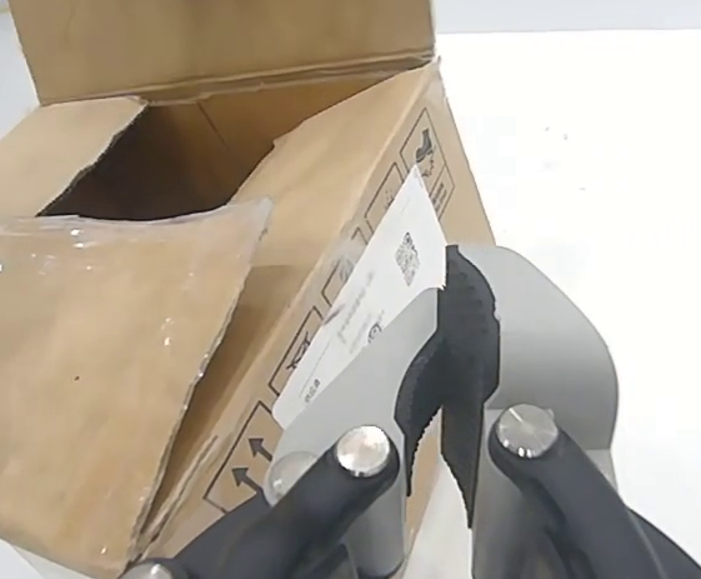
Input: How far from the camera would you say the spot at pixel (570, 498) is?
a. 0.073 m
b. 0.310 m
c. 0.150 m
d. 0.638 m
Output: a. 0.073 m
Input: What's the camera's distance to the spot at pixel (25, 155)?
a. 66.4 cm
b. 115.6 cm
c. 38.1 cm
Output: c. 38.1 cm
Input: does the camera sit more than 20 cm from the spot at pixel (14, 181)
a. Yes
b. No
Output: a. Yes
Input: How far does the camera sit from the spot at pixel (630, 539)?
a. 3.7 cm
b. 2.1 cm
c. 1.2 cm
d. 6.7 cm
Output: d. 6.7 cm
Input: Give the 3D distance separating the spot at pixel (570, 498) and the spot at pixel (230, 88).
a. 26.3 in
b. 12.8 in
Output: b. 12.8 in
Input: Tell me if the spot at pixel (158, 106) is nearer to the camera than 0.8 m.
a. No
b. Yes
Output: b. Yes
